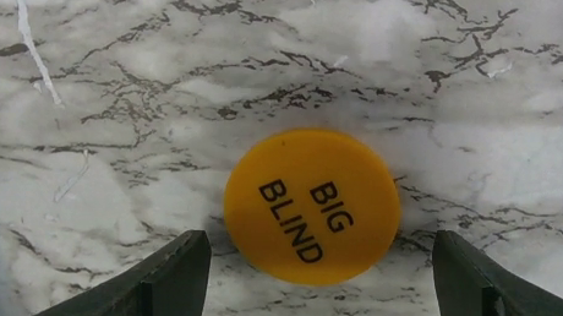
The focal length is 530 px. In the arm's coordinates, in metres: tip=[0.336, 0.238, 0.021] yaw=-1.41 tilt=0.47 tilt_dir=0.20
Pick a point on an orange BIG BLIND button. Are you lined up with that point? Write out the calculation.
Orange BIG BLIND button: at (311, 202)
Where the gripper would land: (323, 239)
Error right in the picture ~ -0.003 m
Error up in the picture ~ 0.012 m
Picture right, in the arm's axes = (cos(yaw), sin(yaw)) = (cos(-1.41), sin(-1.41)) = (0.160, -0.987)
Picture up, in the arm's axes = (-sin(yaw), cos(yaw)) = (0.987, 0.160)
Move = error right * picture right + error up * picture up = -0.003 * (0.160, -0.987) + 0.012 * (0.987, 0.160) = (0.011, 0.005) m
Goal = tip + move = (0.336, 0.238) + (0.011, 0.005) = (0.347, 0.243) m
Length of the move = sqrt(0.011**2 + 0.005**2) = 0.012 m
Lined up (within 0.02 m)? 0.012 < 0.02, so yes
